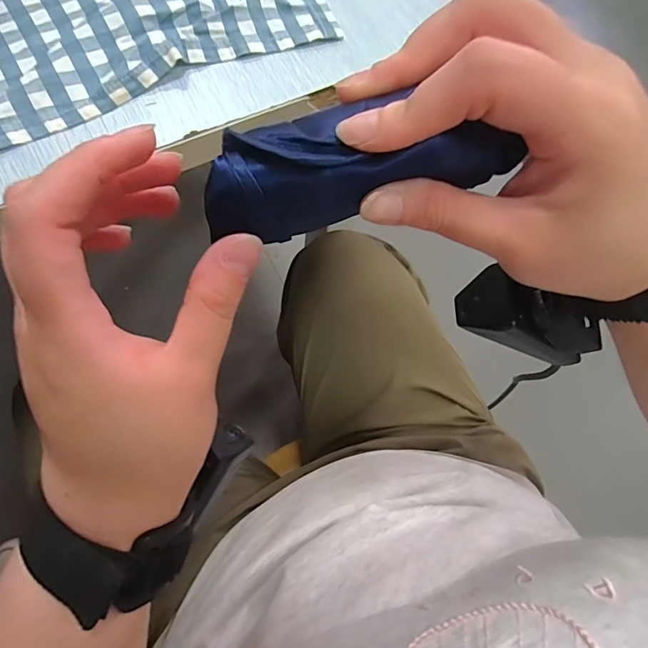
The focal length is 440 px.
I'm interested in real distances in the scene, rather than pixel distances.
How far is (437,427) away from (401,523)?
143 millimetres

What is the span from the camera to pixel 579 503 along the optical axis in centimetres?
61.4

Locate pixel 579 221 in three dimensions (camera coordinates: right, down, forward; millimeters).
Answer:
(79, -31, 137)

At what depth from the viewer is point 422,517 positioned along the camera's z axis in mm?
297

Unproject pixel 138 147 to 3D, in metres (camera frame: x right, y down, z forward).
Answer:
(-0.055, -0.052, 0.131)

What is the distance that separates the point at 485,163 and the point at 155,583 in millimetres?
198

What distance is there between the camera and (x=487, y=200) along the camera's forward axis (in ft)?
0.47

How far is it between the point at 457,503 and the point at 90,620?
243 mm

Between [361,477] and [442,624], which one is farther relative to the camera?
[361,477]

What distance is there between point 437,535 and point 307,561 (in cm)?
8.3

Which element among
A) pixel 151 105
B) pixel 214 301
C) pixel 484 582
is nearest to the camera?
pixel 214 301

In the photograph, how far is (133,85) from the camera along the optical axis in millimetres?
266

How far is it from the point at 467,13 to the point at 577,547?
9.23 inches

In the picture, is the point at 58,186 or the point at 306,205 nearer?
the point at 58,186

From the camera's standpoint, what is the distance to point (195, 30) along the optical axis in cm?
28.0

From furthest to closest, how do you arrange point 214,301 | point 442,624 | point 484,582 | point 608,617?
1. point 484,582
2. point 442,624
3. point 608,617
4. point 214,301

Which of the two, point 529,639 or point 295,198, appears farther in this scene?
point 529,639

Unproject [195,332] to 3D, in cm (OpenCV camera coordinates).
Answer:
(-4.2, 0.3, 14.5)

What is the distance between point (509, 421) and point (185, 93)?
602mm

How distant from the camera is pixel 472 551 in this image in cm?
26.2

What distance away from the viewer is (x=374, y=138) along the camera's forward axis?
133 mm

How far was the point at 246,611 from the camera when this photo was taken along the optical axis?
0.988 ft

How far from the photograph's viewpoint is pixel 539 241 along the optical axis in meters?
0.14
